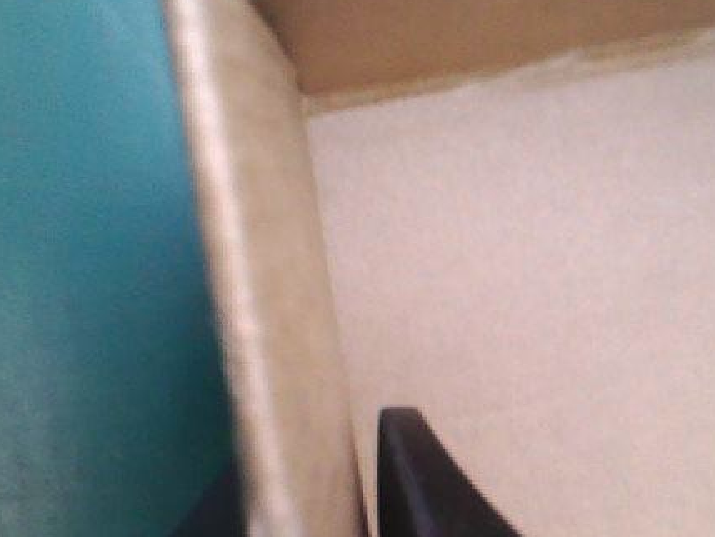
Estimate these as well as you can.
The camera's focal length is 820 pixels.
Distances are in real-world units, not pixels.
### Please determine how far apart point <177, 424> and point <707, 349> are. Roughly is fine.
~11 centimetres

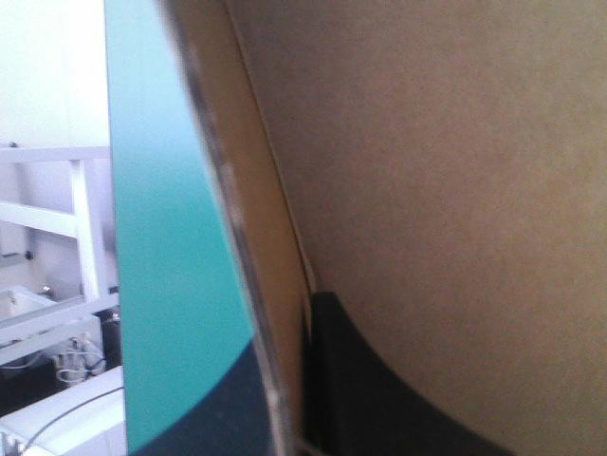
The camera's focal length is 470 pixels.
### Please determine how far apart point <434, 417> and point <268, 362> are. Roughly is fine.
~3 centimetres

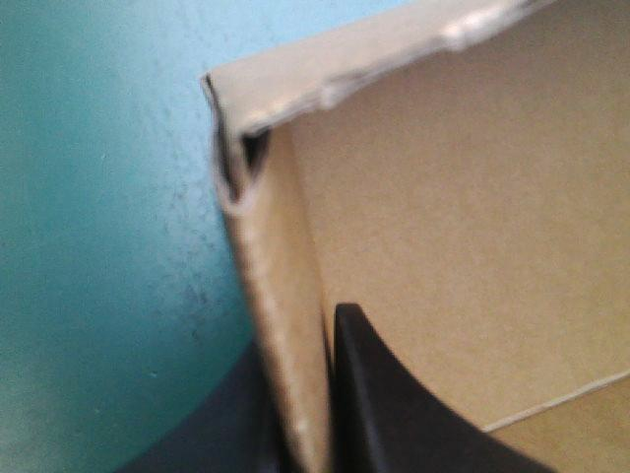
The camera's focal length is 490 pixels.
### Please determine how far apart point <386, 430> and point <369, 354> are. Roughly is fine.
~2 centimetres

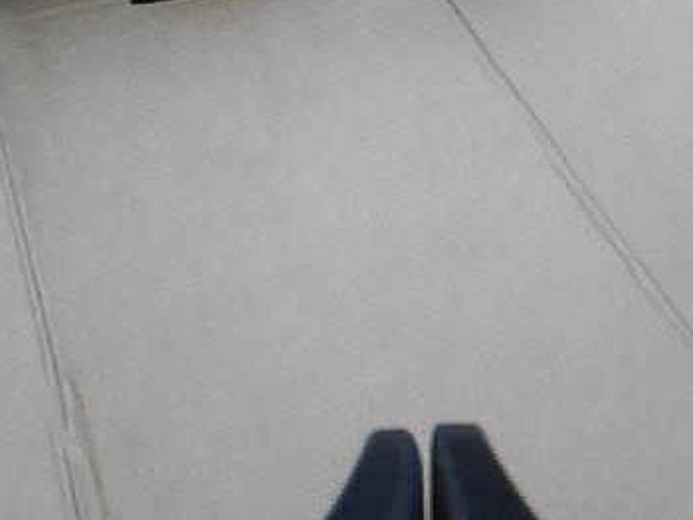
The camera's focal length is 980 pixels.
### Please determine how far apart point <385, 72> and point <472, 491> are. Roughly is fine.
~29 centimetres

